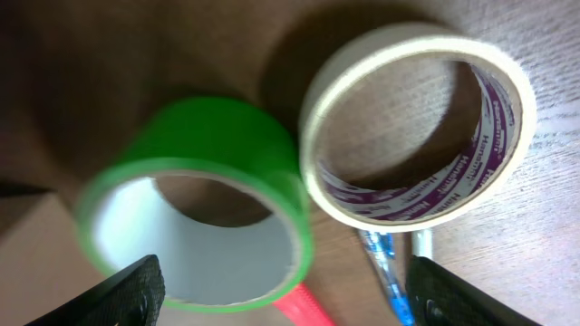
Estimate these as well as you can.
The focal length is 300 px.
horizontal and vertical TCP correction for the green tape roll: Left: 2.5 cm; up: 3.7 cm.
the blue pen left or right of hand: Right.
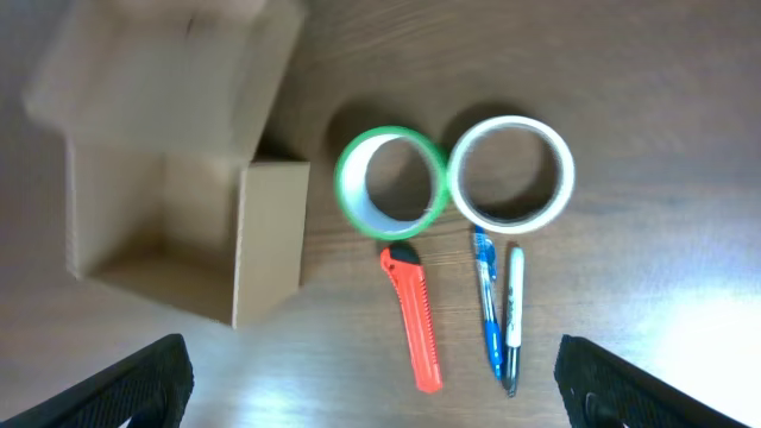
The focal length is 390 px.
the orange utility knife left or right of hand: Right.
